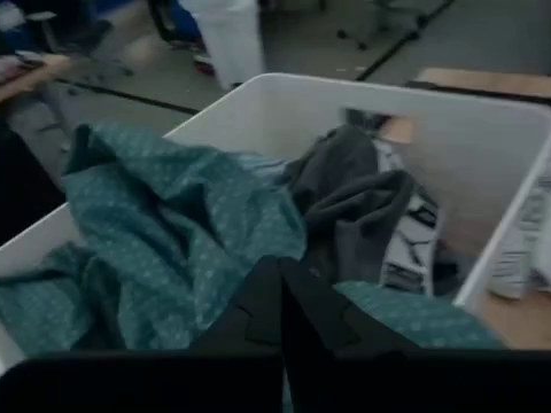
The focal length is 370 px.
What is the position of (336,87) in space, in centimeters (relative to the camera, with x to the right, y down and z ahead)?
(6.3, -12.3, 39.2)

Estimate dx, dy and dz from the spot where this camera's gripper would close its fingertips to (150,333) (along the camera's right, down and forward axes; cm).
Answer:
(-8.0, 5.9, 11.7)

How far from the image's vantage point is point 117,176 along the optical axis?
10.27 inches

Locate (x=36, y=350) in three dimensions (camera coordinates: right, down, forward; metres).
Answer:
(-0.168, 0.101, 0.245)

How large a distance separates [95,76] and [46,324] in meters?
3.88

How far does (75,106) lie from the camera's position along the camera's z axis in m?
3.33

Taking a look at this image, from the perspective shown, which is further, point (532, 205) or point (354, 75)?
point (354, 75)

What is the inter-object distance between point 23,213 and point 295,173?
1.87 metres

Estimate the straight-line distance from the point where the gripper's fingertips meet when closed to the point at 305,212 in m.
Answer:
0.18

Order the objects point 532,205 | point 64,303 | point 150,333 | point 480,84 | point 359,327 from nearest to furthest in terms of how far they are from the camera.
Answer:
point 359,327 → point 150,333 → point 64,303 → point 532,205 → point 480,84

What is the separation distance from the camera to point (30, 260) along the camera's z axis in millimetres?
292

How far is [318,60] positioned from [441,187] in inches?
111.62

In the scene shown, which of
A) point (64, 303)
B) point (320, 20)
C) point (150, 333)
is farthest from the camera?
point (320, 20)

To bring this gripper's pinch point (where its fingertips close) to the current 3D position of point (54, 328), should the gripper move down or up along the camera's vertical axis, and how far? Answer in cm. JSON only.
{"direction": "down", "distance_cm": 7.0}

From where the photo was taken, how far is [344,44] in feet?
10.13

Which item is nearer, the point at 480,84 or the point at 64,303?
the point at 64,303

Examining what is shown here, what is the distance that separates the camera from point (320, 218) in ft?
0.88

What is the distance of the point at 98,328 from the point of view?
0.27m

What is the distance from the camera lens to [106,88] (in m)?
3.51

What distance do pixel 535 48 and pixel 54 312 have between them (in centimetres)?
299.7

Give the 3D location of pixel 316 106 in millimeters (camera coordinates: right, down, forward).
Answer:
(44, -112, 422)

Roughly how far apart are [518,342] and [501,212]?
0.13 metres

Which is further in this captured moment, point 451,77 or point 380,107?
point 451,77

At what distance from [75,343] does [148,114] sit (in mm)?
2886

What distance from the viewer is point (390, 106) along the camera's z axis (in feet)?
1.20

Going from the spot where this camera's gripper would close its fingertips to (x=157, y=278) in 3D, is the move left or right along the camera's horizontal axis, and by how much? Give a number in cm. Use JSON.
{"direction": "left", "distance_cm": 7.7}

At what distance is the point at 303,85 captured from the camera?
0.42 m
